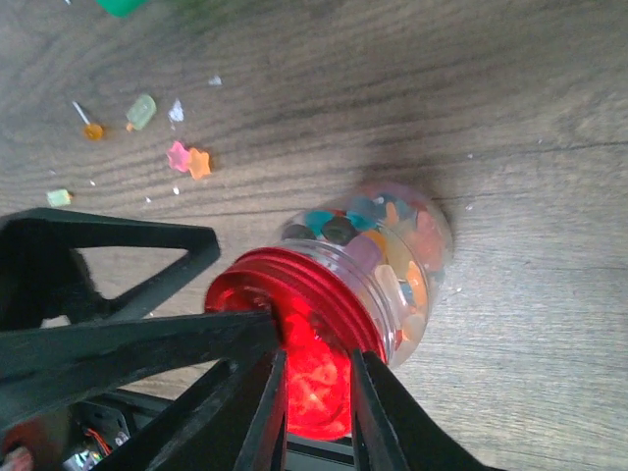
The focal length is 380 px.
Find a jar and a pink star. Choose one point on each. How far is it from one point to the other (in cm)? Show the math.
Jar: pixel (349, 274), depth ≈ 12.5 cm
Pink star: pixel (178, 154), depth ≈ 28.5 cm
Difference across the image ≈ 13.4 cm
Depth difference = 28.5 − 12.5 = 16.0 cm
Total distance = √(difference across the image² + depth difference²) = √(13.4² + 16.0²) = 20.9 cm
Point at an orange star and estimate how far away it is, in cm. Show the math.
Location: (199, 159)
Edges: (200, 151), (200, 178)
Apparent size = 178 − 151 = 27 px
True size ≈ 1.9 cm
Depth = focal length × true size / apparent size = 380 × 1.9 / 27 = 26.7 cm
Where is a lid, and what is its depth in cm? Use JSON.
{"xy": [324, 319], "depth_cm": 10.6}
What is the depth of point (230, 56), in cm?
25.1
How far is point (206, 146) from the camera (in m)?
0.277
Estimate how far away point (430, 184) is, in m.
0.217
